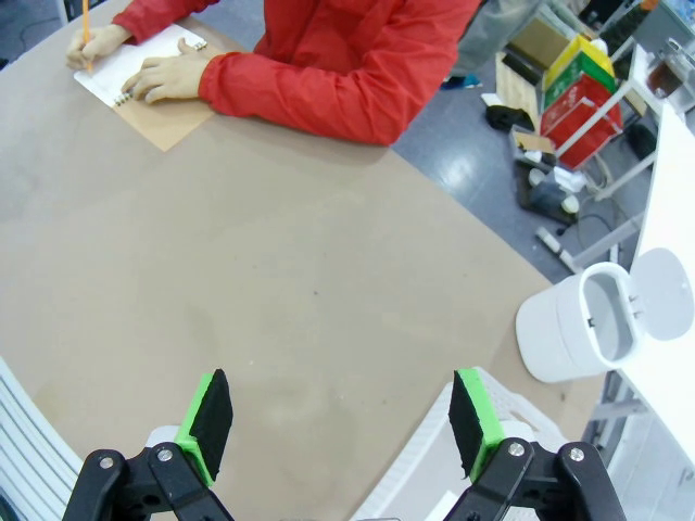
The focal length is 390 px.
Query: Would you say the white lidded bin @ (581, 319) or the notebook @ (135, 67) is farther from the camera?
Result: notebook
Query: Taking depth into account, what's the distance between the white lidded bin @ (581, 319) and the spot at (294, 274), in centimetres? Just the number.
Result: 34.6
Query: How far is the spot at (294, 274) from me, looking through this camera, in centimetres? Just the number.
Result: 47.7
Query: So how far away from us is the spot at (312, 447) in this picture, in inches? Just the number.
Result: 16.1
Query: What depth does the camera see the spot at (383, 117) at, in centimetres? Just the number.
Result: 51.4
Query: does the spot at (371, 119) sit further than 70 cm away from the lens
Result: no
